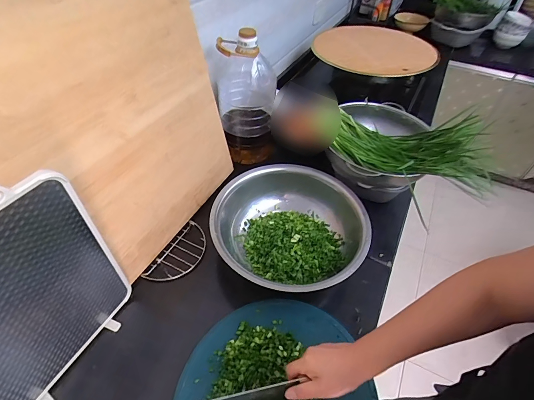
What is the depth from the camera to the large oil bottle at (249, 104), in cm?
85.7
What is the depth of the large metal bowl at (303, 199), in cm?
71.2
